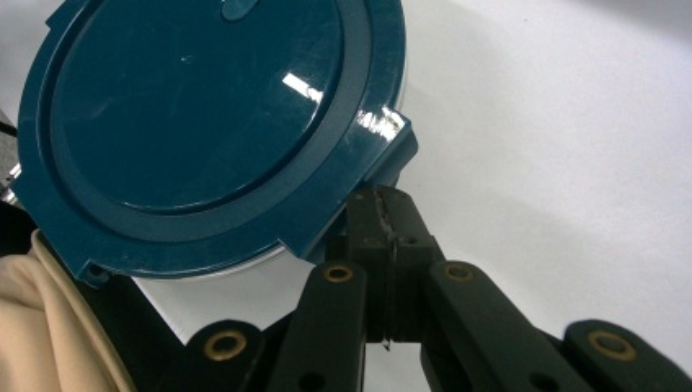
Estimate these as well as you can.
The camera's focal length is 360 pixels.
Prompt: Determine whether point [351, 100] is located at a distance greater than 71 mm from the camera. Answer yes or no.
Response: yes

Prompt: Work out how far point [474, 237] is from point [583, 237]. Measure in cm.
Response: approx. 4.3 cm

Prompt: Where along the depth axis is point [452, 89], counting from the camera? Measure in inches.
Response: approx. 6.9 in

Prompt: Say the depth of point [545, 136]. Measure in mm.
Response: approx. 160 mm

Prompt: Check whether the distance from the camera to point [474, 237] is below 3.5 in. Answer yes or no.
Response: no

